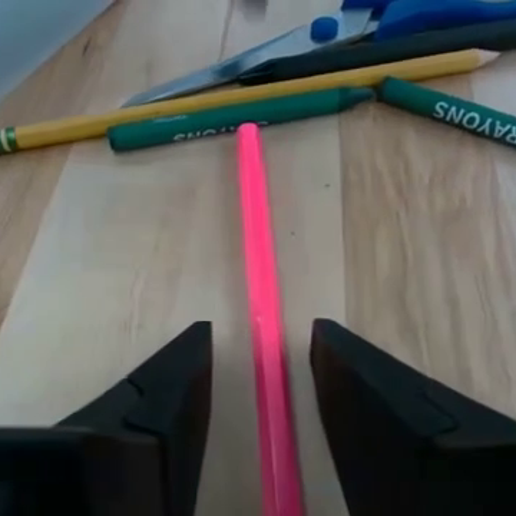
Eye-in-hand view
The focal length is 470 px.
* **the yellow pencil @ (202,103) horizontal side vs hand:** left
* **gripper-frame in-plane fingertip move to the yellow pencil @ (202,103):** 1.7 cm left, 5.2 cm up
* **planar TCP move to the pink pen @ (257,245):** 0.1 cm left, 1.7 cm up
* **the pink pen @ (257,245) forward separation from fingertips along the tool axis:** 2.3 cm
